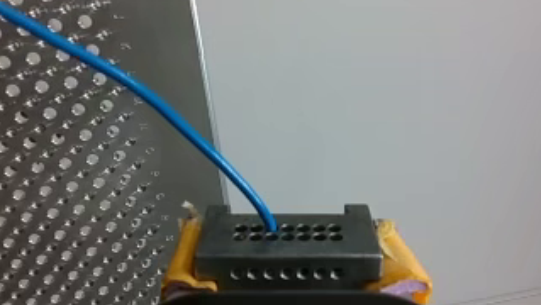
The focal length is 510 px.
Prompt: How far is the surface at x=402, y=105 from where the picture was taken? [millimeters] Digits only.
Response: 1103

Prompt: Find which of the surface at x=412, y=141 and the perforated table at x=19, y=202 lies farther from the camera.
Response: surface at x=412, y=141

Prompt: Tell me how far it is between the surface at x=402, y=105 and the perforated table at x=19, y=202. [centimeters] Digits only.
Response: 86.5

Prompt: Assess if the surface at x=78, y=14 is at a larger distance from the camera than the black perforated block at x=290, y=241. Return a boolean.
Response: true

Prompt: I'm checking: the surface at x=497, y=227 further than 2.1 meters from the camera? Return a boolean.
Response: false

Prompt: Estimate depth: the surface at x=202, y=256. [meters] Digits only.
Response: 0.111

